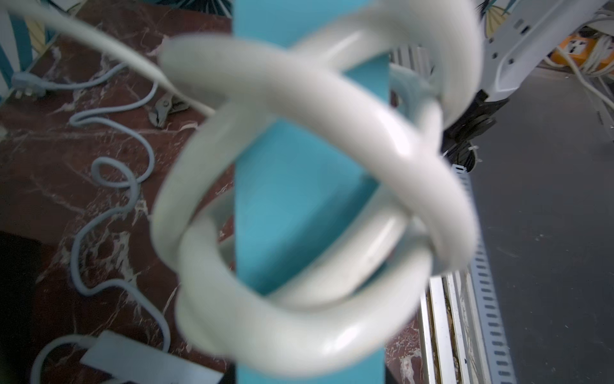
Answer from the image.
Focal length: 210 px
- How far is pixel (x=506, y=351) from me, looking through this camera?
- roughly 311 millimetres
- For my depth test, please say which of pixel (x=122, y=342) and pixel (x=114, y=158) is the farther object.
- pixel (x=114, y=158)
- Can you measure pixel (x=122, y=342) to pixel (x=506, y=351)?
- roughly 498 millimetres
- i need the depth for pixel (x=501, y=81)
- roughly 252 millimetres
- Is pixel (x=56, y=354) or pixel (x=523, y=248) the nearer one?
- pixel (x=56, y=354)
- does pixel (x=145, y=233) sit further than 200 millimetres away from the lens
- yes
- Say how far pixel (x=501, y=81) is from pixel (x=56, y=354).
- roughly 606 millimetres
